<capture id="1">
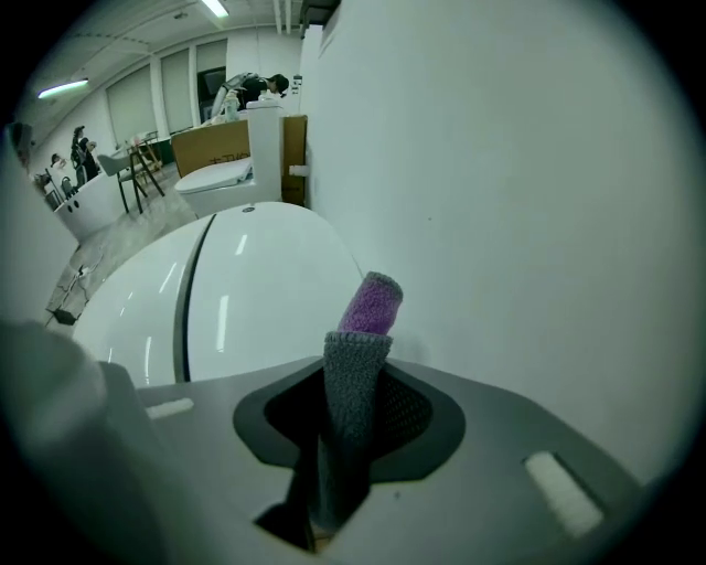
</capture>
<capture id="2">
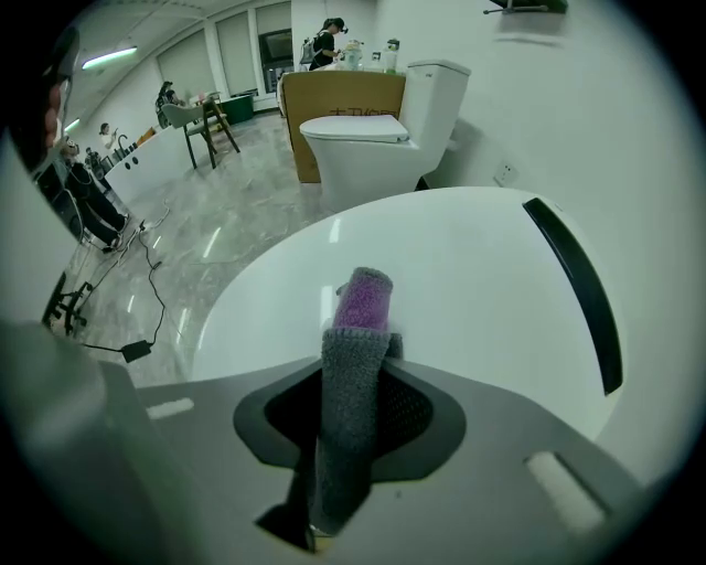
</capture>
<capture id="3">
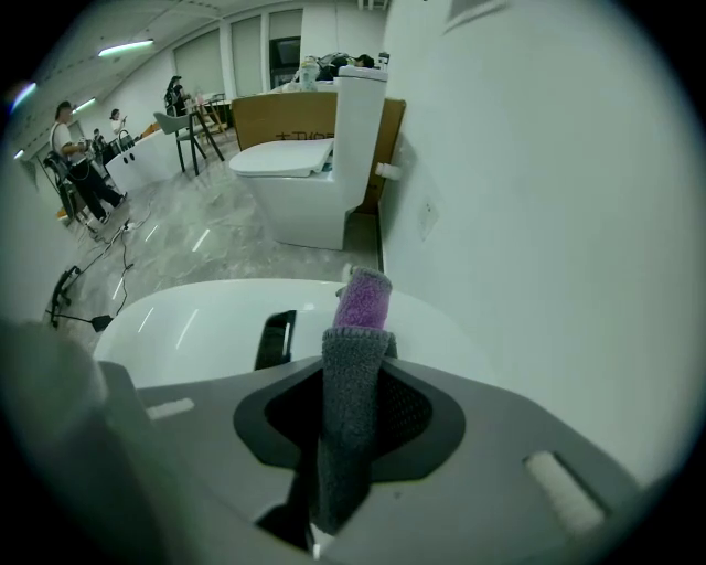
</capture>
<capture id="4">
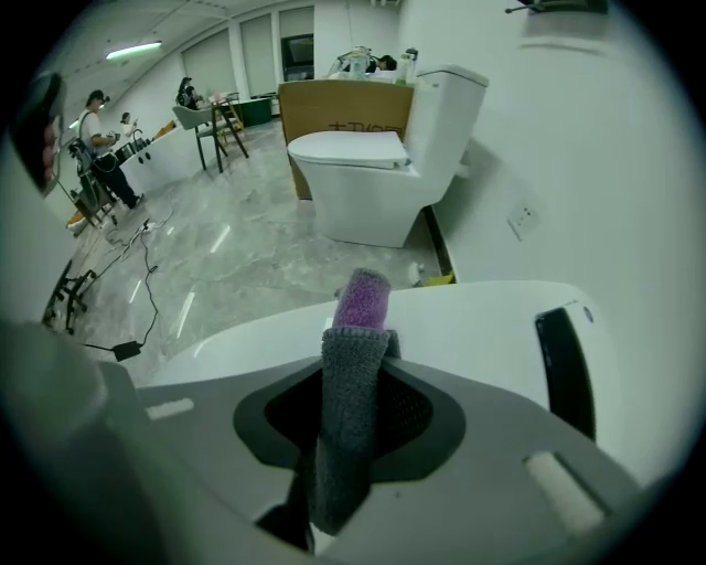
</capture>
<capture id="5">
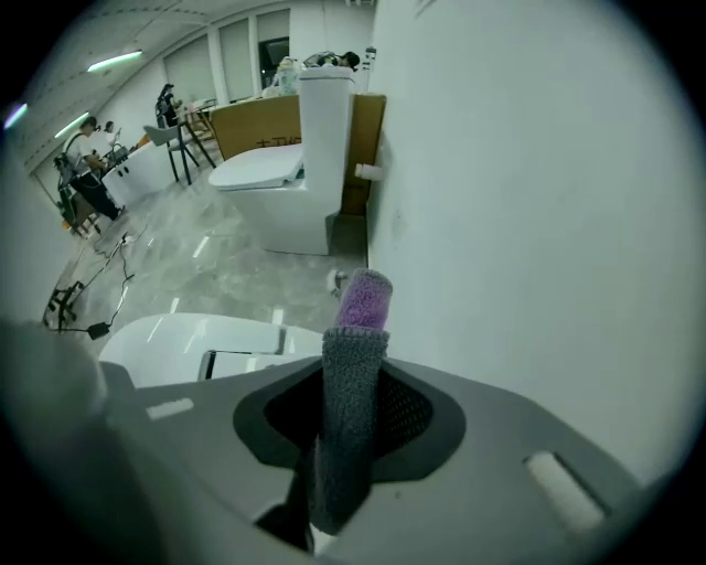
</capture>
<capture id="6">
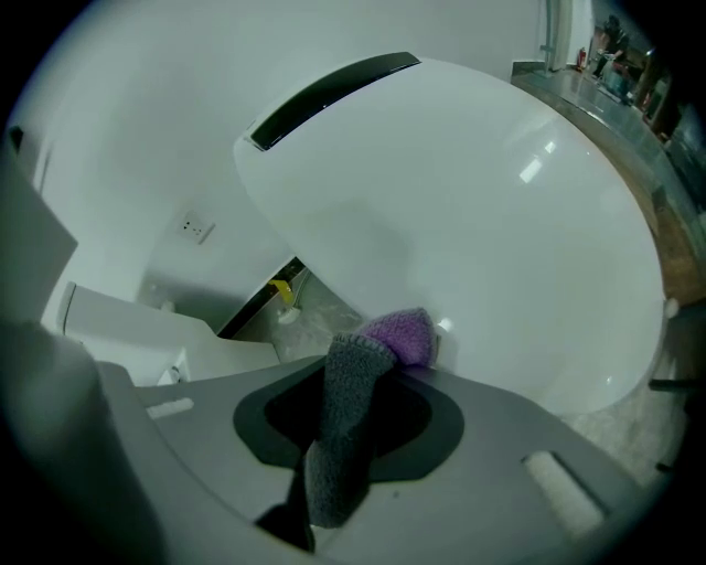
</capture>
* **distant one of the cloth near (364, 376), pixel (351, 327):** pixel (351, 327)
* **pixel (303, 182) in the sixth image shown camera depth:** 13 cm
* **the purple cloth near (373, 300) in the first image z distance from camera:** 9 cm
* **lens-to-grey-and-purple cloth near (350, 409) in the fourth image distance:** 7 cm
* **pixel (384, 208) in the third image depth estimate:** 85 cm
